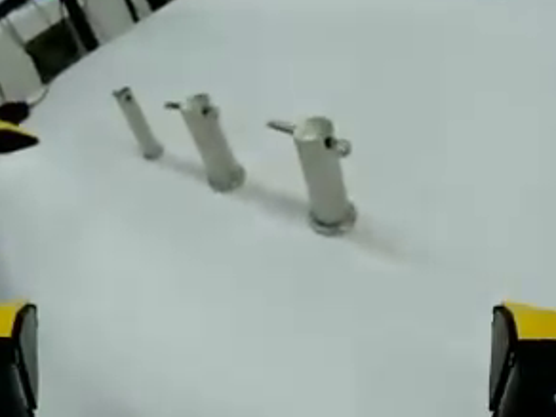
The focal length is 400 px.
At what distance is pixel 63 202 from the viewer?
30.8 cm

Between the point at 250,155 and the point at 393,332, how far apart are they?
6.62 inches

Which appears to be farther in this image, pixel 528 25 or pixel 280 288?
pixel 528 25

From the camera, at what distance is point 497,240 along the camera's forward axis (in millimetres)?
188

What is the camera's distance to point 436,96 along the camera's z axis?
28.3 cm

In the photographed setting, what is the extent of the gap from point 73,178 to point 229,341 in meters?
0.232

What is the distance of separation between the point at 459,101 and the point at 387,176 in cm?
9.3

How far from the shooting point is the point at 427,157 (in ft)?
0.800

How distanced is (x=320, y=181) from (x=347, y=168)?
6.2cm

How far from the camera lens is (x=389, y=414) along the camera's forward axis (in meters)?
0.149

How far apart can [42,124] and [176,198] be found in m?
0.293

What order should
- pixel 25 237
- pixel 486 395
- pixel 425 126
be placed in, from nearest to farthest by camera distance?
pixel 486 395
pixel 425 126
pixel 25 237

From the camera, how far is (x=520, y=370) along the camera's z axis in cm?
7.3

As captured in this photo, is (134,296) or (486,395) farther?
(134,296)

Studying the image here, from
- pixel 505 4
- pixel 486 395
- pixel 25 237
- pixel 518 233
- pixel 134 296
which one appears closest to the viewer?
pixel 486 395

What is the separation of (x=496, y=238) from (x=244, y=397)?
145 mm

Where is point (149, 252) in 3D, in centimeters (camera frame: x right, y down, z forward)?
(-8.0, 3.0, 24.6)

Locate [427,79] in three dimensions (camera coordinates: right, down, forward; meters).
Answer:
(0.124, -0.101, 0.303)

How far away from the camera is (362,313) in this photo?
18.6 centimetres

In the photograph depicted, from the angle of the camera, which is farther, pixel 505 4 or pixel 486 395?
pixel 505 4

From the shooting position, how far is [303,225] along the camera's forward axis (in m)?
0.234

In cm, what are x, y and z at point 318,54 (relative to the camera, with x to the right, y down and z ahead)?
(4.2, -15.2, 37.9)

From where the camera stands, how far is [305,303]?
0.197 metres
